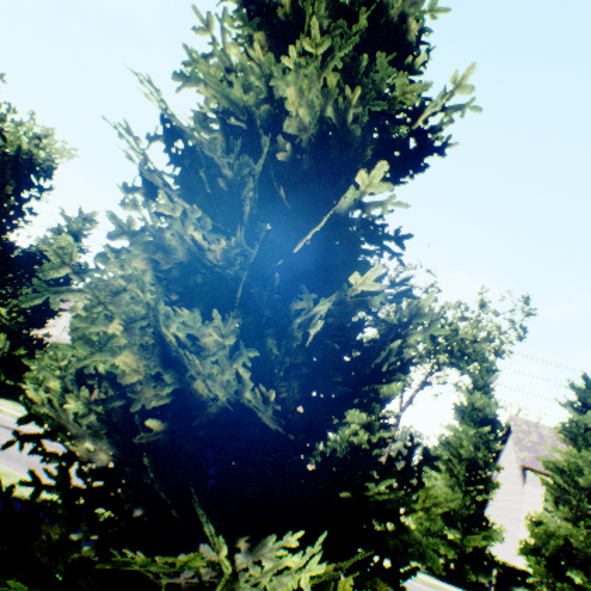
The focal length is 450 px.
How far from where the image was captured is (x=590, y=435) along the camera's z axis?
21.4m

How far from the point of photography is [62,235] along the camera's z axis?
31102 mm

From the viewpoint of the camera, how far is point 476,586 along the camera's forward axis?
73.9ft

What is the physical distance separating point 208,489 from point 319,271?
258cm

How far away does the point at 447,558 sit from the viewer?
70.2 feet

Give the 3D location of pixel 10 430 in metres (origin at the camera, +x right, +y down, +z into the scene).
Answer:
(-10.94, 5.13, 19.06)

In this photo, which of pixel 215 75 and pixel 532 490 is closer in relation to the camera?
pixel 215 75

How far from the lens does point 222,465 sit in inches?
207

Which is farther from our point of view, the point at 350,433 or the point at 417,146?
the point at 350,433

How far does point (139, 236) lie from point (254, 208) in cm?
126

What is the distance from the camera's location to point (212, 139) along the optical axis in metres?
4.15

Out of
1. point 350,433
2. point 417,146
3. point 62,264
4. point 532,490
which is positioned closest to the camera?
point 62,264

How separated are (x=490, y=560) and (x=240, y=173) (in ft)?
77.6

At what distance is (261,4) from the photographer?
18.0 feet

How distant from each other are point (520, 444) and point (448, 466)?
14296mm

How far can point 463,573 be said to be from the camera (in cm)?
2019

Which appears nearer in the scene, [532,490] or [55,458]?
[55,458]

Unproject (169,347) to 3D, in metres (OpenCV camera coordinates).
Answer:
(-1.04, 0.42, 3.92)

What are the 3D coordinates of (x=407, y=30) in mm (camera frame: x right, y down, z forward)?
(1445, -3417, 5438)

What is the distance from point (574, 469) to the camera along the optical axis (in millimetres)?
21048

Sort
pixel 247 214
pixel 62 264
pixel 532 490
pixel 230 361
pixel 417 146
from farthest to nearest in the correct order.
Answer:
pixel 532 490 > pixel 417 146 > pixel 62 264 > pixel 247 214 > pixel 230 361

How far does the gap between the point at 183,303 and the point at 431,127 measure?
3610mm

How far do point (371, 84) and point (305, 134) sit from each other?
0.81 m
